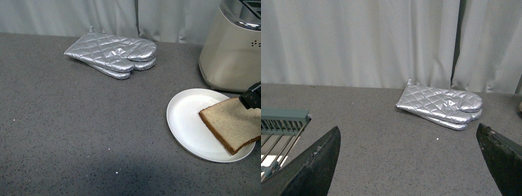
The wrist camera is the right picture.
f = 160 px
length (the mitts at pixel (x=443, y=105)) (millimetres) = 255
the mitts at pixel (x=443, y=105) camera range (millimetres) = 510
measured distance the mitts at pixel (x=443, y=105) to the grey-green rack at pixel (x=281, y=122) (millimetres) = 498
